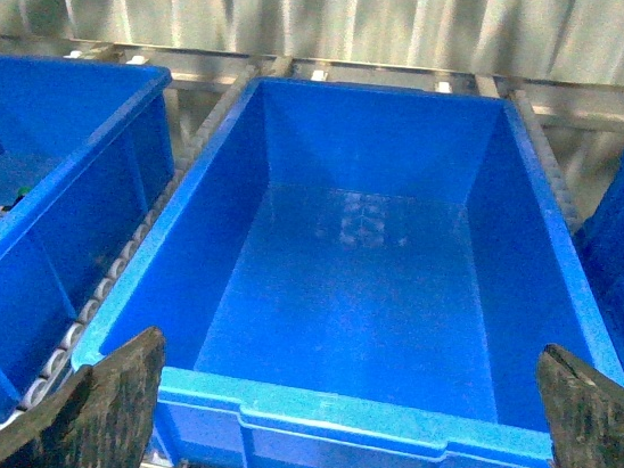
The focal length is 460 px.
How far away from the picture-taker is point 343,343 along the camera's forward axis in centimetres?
50.1

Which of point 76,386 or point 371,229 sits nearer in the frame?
point 76,386

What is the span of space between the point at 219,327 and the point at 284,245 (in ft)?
0.529

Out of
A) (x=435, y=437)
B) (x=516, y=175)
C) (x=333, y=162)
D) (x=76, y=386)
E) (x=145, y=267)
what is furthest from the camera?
(x=333, y=162)

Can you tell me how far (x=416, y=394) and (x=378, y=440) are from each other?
0.218 metres

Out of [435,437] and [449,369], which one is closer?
[435,437]

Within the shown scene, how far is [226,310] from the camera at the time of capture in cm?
53.3

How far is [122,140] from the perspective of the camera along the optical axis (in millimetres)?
552

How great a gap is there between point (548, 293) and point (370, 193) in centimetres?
39.3

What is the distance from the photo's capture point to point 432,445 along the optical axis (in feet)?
0.809

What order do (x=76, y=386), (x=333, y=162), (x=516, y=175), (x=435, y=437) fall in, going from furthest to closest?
1. (x=333, y=162)
2. (x=516, y=175)
3. (x=435, y=437)
4. (x=76, y=386)

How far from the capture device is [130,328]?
332mm

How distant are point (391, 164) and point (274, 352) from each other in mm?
357

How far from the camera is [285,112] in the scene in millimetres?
686

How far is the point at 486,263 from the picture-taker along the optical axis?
22.03 inches

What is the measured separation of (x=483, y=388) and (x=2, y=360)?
1.514ft

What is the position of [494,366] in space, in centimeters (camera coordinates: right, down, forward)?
(19.1, 13.8, 47.0)

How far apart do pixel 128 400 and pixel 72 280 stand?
0.457 meters

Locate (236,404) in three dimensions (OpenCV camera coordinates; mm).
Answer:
(-45, 102, 266)

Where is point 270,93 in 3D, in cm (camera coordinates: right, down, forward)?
(-6.1, -20.6, 67.6)

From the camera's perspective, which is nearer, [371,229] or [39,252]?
[39,252]

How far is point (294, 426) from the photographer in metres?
0.261

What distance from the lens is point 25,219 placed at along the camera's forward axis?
0.395 meters
